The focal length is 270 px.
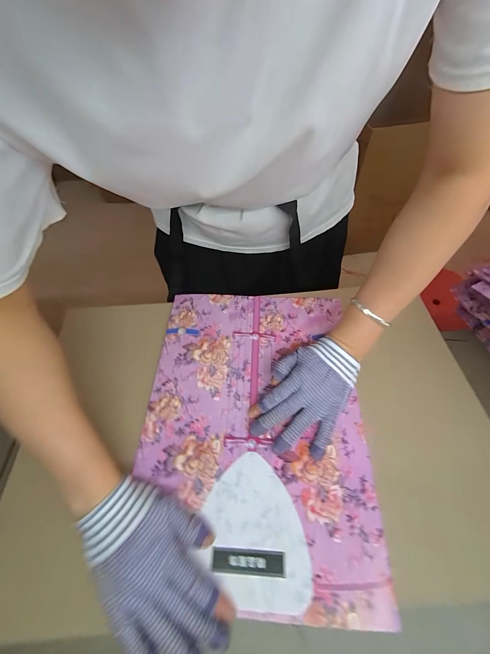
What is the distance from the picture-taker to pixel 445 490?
37.8 cm

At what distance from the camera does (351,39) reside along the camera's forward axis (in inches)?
6.23

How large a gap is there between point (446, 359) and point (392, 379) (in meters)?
0.099

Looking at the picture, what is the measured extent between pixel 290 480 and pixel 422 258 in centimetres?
29.0

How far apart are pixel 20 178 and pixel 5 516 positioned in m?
0.360

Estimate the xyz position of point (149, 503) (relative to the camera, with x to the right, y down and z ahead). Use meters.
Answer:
(-0.097, 0.181, 0.280)

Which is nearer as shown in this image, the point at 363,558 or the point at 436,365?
the point at 363,558

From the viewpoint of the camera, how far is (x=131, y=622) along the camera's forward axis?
0.812 ft

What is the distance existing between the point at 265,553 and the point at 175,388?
212 millimetres

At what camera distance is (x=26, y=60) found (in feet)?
0.473

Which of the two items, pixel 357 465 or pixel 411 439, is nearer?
pixel 357 465

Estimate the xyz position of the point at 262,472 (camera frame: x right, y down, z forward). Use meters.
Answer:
(0.021, 0.172, 0.324)

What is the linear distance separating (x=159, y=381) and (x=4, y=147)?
0.286 meters

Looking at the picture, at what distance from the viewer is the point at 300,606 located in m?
0.255

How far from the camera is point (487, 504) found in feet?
1.079

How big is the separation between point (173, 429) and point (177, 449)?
0.026m

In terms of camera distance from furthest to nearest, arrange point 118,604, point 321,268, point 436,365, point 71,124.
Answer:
point 321,268
point 436,365
point 118,604
point 71,124

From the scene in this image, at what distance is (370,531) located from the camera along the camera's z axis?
28.6 cm

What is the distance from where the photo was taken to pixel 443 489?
0.381 m

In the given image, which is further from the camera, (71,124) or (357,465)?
(357,465)

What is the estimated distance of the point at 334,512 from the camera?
298 mm

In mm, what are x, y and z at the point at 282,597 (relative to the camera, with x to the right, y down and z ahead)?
(36, 257, 261)

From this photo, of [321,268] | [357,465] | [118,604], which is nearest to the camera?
[118,604]
